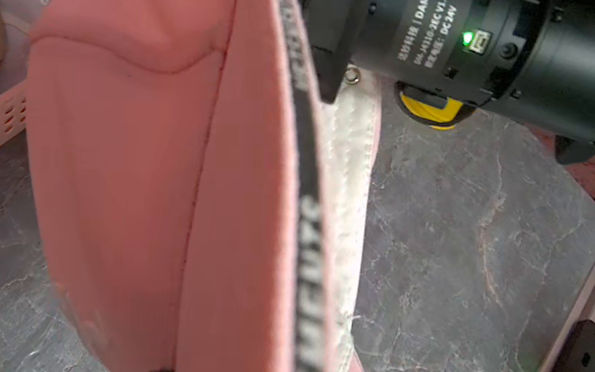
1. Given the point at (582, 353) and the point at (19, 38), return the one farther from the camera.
the point at (582, 353)
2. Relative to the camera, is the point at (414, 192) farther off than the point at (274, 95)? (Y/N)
Y
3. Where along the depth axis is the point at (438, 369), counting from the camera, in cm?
about 50.3cm
